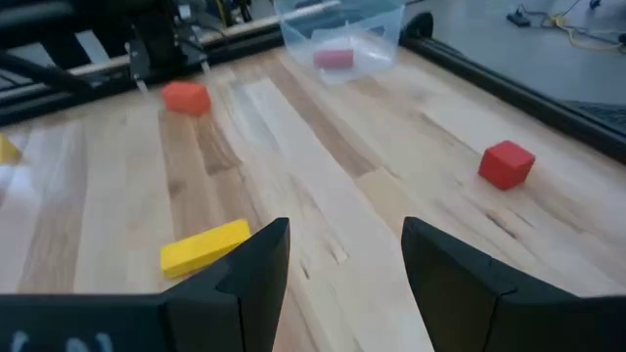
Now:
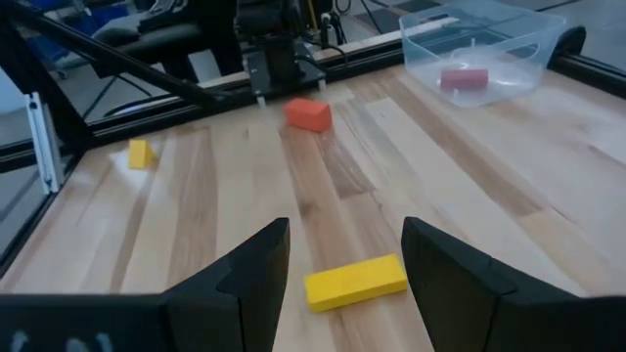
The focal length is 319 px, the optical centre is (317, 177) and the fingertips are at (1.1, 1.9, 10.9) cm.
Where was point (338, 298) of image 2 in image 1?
[189, 261]
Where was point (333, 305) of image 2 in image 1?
[185, 269]
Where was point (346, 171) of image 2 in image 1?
[218, 150]
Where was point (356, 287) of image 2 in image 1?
[205, 250]
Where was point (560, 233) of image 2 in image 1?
[386, 187]
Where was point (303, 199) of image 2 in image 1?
[174, 179]
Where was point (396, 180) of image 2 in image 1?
[262, 155]
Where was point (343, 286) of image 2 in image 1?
[194, 250]
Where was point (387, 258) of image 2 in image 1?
[237, 222]
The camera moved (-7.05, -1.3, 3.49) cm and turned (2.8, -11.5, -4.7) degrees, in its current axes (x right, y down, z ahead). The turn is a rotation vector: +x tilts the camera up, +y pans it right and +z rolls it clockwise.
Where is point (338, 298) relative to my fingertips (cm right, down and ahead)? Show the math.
Match in image 1: (189, 261)
Lens distortion: small
Without the rotation = (189, 261) rotated by (-2.8, 11.5, 4.7) degrees = (251, 265)
Disparity in x = 251 - 338 = -87 px
Pixels from centre = 251 - 317 = -66 px
Depth = (focal length · move right - pixels from centre · move ahead) / disparity = (319 · (-7.05) - (-66) · 3.49) / (-87) = (-2248.95 - (-230.34)) / (-87) = -2018.61 / (-87) = 23.2 cm
Right of the camera = (x - centre x) · depth / focal length = (338 - 317) · 23.2 / 319 = 1.5 cm
Down from the camera = (y - centre y) · depth / focal length = (298 - 177) · 23.2 / 319 = 8.8 cm
From the fingertips = (right, down, depth) - fingertips = (1.5, 8.8, 23.2) - (1.1, 1.9, 10.9) = (0.4, 6.9, 12.3) cm
Would closing now pinch that exact spot? no
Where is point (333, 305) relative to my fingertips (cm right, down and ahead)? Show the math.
Match in image 1: (185, 269)
Lens distortion: small
Without the rotation = (185, 269) rotated by (-2.8, 11.5, 4.7) degrees = (247, 272)
Disparity in x = 247 - 333 = -86 px
Pixels from centre = 247 - 317 = -70 px
Depth = (focal length · move right - pixels from centre · move ahead) / disparity = (319 · (-7.05) - (-70) · 3.49) / (-86) = (-2248.95 - (-244.3)) / (-86) = -2004.65 / (-86) = 23.3 cm
Right of the camera = (x - centre x) · depth / focal length = (333 - 317) · 23.3 / 319 = 1.2 cm
Down from the camera = (y - centre y) · depth / focal length = (305 - 177) · 23.3 / 319 = 9.3 cm
From the fingertips = (right, down, depth) - fingertips = (1.2, 9.3, 23.3) - (1.1, 1.9, 10.9) = (0.1, 7.4, 12.4) cm
Would closing now pinch that exact spot? no
